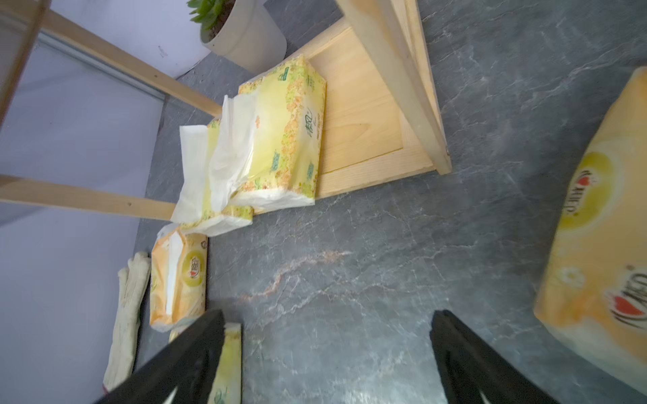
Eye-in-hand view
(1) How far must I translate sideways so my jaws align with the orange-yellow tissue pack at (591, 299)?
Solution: 12.0 centimeters right
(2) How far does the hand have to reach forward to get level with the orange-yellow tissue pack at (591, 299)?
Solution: 1.1 centimeters
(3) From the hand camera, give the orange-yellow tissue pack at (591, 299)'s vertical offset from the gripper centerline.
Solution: 0.3 centimeters up
